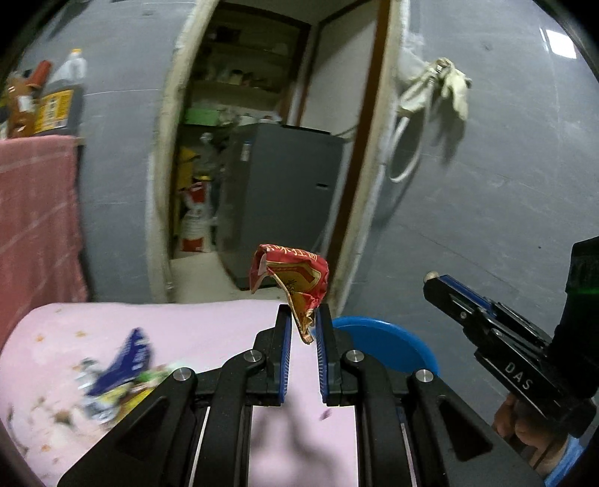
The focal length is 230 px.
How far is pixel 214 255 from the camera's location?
59.25 inches

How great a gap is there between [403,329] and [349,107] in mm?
1191

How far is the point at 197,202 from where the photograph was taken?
1.380 m

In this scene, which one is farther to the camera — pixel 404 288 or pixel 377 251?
pixel 377 251

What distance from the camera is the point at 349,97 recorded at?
1.094 meters

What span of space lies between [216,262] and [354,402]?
146.9 centimetres

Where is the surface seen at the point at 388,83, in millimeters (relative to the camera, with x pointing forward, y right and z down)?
(657, 335, -644)

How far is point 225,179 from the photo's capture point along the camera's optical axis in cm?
126.8

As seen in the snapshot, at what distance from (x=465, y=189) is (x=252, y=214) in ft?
2.883

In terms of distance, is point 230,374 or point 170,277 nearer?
point 230,374

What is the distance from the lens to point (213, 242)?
156.0 centimetres

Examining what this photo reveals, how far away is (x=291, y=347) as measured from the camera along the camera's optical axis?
257 millimetres

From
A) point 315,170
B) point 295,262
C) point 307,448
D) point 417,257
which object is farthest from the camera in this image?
point 315,170

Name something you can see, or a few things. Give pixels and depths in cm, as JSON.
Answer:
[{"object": "blue bin", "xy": [378, 347], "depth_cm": 47.5}, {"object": "crumpled red wrapper", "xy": [290, 276], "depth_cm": 10.2}, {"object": "grey cabinet", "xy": [279, 204], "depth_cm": 107.8}, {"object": "pink tablecloth", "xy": [210, 322], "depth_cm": 27.1}]

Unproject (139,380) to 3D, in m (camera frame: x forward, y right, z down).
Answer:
(0.138, -0.139, 0.110)

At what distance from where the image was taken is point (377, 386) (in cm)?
6.0

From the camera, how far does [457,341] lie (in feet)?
1.948

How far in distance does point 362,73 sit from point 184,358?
1438 mm
